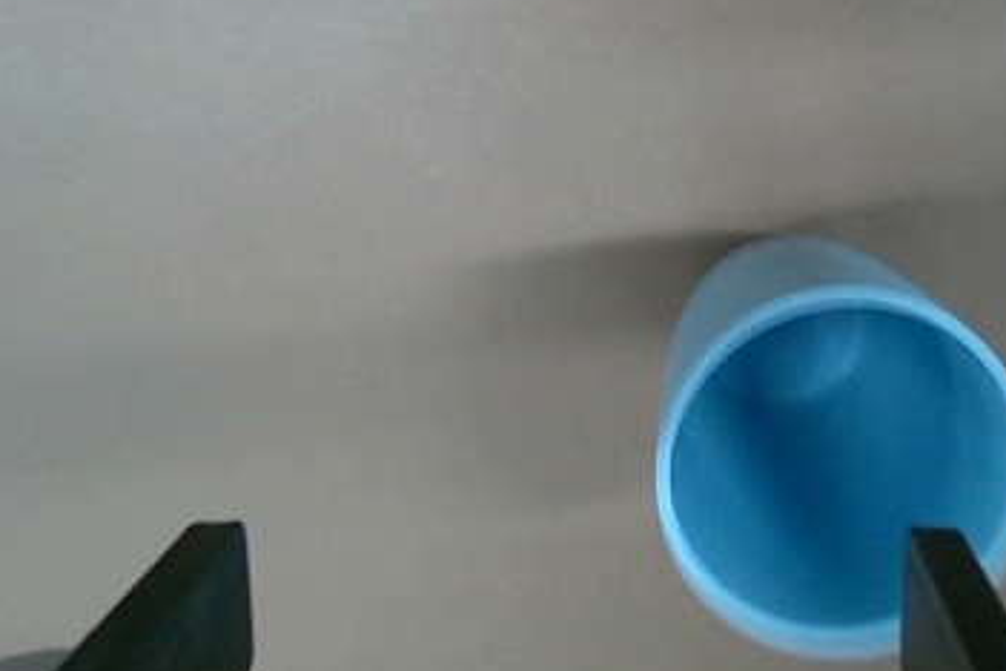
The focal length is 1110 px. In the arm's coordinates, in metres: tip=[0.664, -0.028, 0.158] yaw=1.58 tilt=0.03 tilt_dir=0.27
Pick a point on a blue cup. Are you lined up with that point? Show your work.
Blue cup: at (846, 477)
Where the gripper would land: (605, 322)
Error right in the image ≈ 0.063 m
Error up in the image ≈ -0.034 m
Image right, in the arm's axes = (cos(yaw), sin(yaw)) = (cos(1.58), sin(1.58)) = (-0.009, 1.000)
Image up, in the arm's axes = (-sin(yaw), cos(yaw)) = (-1.000, -0.009)
Move = error right * image right + error up * image up = 0.063 * (-0.009, 1.000) + (-0.034) * (-1.000, -0.009) = (0.033, 0.063) m
New position = tip + move = (0.664, -0.028) + (0.033, 0.063) = (0.697, 0.035) m
Distance to move = sqrt(0.033^2 + 0.063^2) = 0.071 m
Lined up (within 0.02 m)? 0.071 >= 0.02, so no
